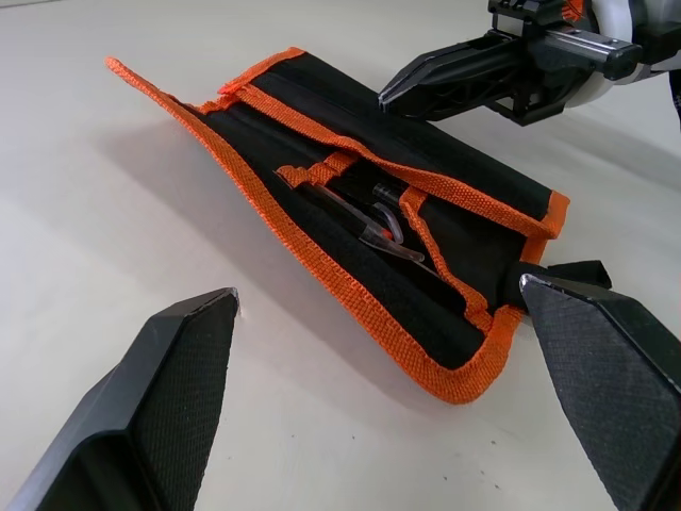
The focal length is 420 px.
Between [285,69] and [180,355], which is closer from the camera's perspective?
[180,355]

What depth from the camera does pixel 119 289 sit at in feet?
0.515

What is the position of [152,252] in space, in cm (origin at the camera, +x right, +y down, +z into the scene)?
(-7.6, 0.0, 16.9)

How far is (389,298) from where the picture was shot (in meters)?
0.157

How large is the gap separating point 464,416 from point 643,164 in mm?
266

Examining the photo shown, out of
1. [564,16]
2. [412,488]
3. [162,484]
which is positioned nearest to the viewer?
[162,484]

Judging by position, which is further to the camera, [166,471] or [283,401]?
[283,401]

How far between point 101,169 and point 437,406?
0.177 m

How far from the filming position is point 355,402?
0.475 ft

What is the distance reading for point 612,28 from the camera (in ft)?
0.655

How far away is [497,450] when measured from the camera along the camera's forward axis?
0.140 m

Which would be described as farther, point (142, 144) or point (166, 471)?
point (142, 144)

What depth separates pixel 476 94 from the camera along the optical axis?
205 millimetres

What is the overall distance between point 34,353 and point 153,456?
0.346 ft

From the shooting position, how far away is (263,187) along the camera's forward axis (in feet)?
0.576

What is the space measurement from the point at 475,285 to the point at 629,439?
11.4cm

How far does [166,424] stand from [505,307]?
0.479 ft

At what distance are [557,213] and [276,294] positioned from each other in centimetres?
14.4

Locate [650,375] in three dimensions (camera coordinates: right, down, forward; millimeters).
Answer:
(46, 18, 61)

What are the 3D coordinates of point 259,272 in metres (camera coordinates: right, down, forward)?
(-0.033, 0.008, 0.172)

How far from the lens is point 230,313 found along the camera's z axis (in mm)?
97

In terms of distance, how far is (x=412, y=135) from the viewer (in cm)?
21.4

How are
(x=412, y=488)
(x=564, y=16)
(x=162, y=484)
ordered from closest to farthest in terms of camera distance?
(x=162, y=484)
(x=412, y=488)
(x=564, y=16)
